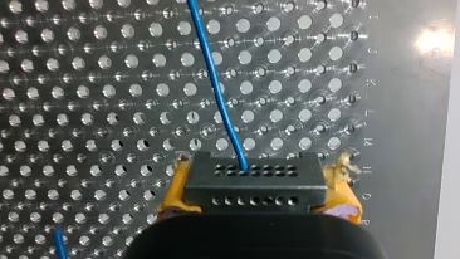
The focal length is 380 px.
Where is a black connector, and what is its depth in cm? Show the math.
Position in the image: (253, 177)
Opposite edges: (186, 182), (326, 183)
Size in the image = √((326 − 186)² + (183 − 182)²) = 140 px
Actual size ≈ 4.4 cm
Depth = focal length × actual size ÷ size in the image = 380 × 4.4 ÷ 140 = 11.9 cm
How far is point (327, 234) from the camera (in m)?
0.08
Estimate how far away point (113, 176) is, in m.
0.29
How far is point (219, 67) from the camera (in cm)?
26.0
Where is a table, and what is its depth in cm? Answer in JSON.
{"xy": [83, 92], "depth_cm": 27.9}
